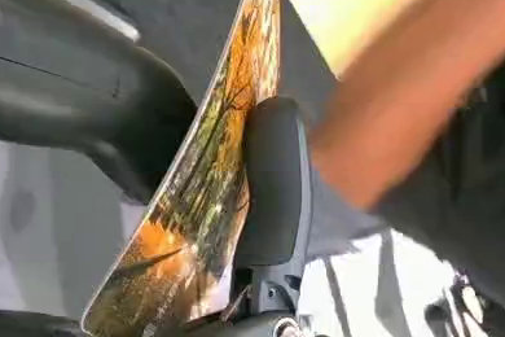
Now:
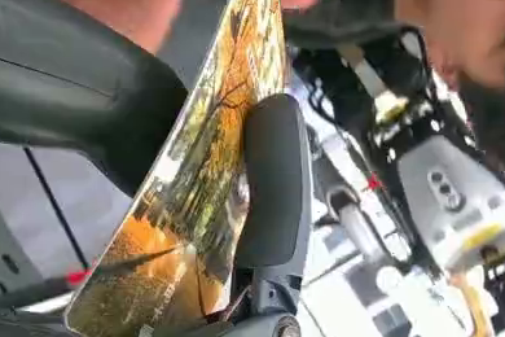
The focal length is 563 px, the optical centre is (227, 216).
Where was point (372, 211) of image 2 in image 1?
out of view
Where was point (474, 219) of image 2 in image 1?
out of view
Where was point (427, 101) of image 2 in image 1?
out of view
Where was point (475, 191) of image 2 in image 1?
out of view
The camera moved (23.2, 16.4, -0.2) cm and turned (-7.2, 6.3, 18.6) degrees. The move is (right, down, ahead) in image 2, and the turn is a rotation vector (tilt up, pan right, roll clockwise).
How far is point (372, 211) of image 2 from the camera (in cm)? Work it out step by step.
Match in image 1: out of view, so can't triangulate
Depth ≈ 163.5 cm
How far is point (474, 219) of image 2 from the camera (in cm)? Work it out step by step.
Match in image 1: out of view, so can't triangulate
Depth ≈ 145.8 cm
